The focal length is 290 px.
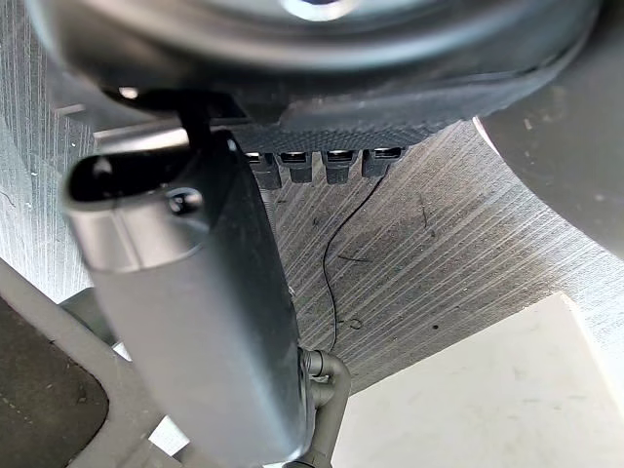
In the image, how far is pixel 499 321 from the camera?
702 mm

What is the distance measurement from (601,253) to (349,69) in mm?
748

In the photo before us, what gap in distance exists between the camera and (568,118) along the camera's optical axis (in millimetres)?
68

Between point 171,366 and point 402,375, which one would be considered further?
point 402,375

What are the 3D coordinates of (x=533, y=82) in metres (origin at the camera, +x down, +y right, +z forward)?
(-0.028, 0.038, 0.053)

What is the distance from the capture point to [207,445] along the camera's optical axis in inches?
3.01

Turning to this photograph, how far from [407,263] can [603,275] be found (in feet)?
1.220

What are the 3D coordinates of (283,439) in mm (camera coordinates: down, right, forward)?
(55, -10, 80)

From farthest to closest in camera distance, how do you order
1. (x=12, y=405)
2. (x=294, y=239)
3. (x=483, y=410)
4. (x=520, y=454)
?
(x=294, y=239)
(x=483, y=410)
(x=520, y=454)
(x=12, y=405)

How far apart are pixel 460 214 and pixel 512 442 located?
412mm

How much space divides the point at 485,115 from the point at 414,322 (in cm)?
78.6

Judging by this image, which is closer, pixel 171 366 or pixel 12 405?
pixel 171 366

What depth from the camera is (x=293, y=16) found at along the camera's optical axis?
0.042m

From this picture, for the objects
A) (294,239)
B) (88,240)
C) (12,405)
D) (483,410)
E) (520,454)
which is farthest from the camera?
(294,239)

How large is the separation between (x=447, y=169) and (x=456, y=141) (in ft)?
0.173

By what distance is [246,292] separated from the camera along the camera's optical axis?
59mm

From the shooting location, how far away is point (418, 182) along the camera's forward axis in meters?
0.598

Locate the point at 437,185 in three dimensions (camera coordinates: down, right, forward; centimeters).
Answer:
(-10.3, 23.6, 59.1)

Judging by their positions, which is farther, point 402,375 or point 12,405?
point 402,375

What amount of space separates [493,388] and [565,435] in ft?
0.535

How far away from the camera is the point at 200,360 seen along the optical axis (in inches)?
2.36

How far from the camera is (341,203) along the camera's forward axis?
678 millimetres

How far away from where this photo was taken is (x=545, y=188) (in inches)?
3.40
